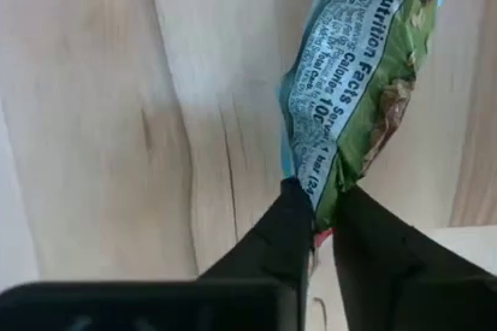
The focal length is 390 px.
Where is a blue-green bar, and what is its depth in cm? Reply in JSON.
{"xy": [371, 76], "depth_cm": 8.8}
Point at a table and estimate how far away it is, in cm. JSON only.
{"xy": [76, 100], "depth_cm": 12.1}
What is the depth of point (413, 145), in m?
0.121
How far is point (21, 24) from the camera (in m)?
0.117
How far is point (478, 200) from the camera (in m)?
0.123
